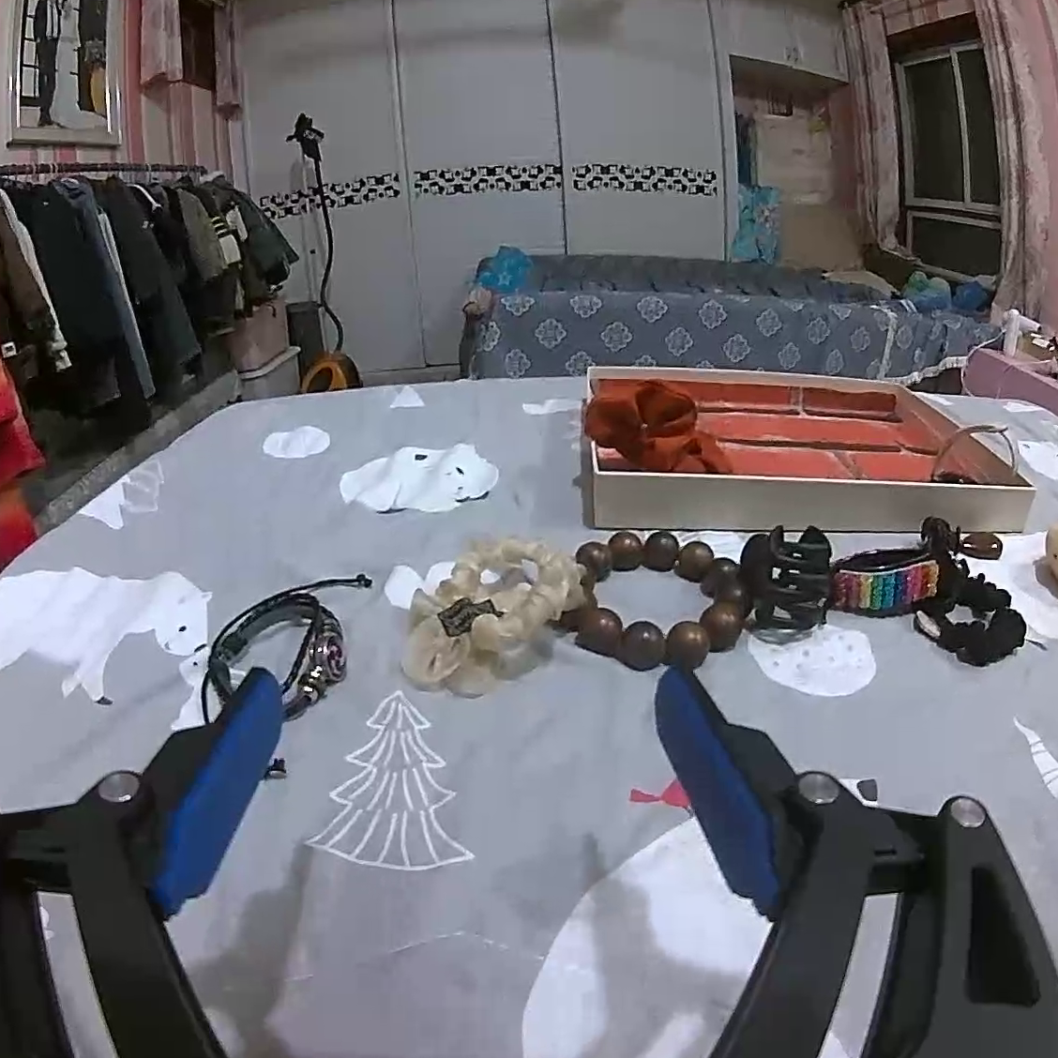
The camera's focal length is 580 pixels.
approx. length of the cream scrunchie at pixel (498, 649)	8.5 cm
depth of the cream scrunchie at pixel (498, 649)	23.4 cm
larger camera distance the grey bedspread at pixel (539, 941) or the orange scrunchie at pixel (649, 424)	the orange scrunchie
